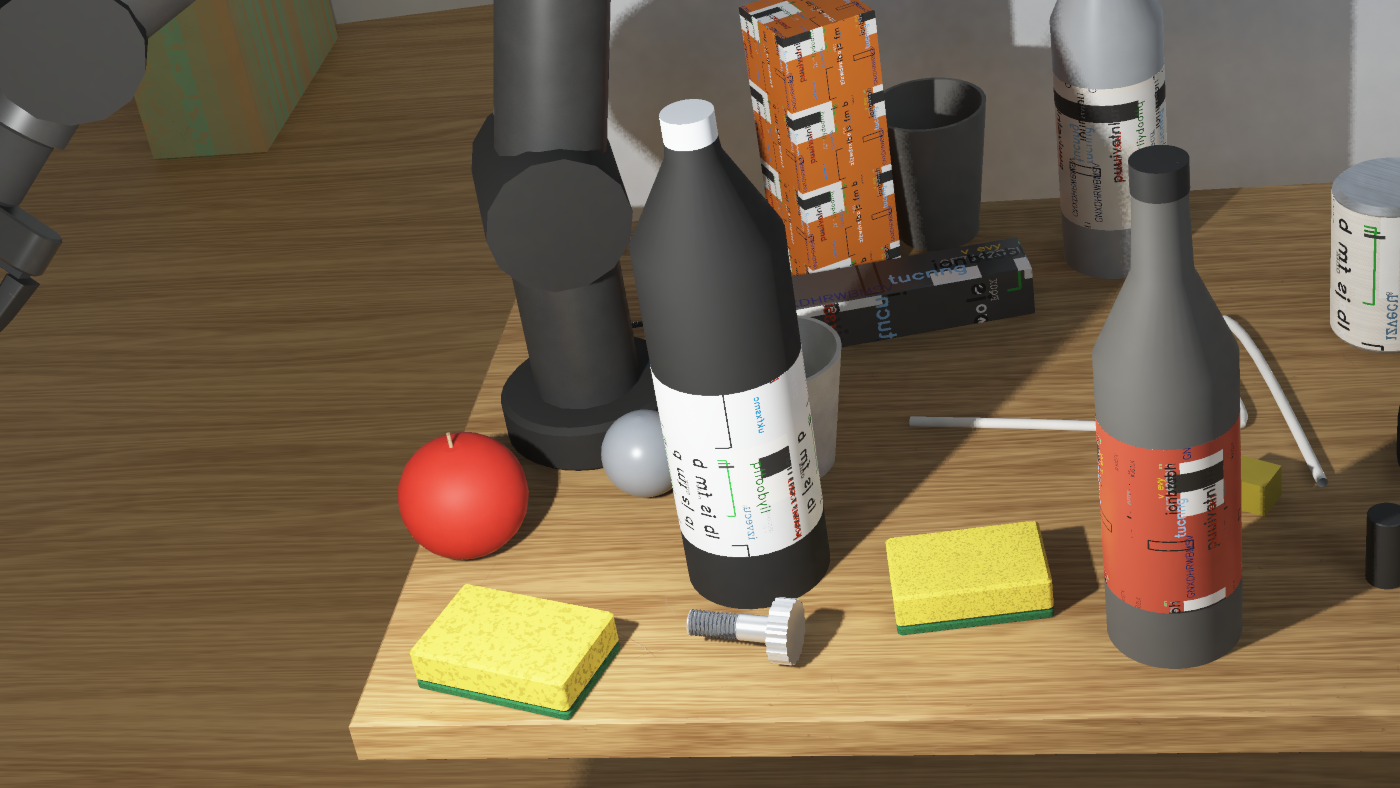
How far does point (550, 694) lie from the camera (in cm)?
128.1

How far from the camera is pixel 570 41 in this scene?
1355 millimetres

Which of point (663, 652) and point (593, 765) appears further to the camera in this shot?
point (593, 765)

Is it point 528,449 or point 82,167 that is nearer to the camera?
point 528,449

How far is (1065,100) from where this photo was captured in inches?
60.74

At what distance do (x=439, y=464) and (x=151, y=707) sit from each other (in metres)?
1.043

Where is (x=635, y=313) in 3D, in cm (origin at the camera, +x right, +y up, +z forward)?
(-4.7, 5.9, 165.5)

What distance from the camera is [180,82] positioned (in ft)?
10.880

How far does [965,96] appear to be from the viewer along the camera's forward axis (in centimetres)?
165.7

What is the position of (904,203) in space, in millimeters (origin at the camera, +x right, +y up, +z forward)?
(150, 140, 1651)

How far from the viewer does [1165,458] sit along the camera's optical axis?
117.4 centimetres

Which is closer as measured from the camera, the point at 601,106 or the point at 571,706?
the point at 571,706

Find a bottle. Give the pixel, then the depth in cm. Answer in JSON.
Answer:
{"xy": [728, 372], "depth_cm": 125.6}

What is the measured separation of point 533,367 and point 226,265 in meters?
1.685

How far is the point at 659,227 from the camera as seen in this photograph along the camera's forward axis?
122.9 centimetres

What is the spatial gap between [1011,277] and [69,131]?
0.634 meters

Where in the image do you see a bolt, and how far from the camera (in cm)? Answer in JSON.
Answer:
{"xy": [757, 628], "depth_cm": 129.6}

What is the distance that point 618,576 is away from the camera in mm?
1395

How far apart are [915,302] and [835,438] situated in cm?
15.6
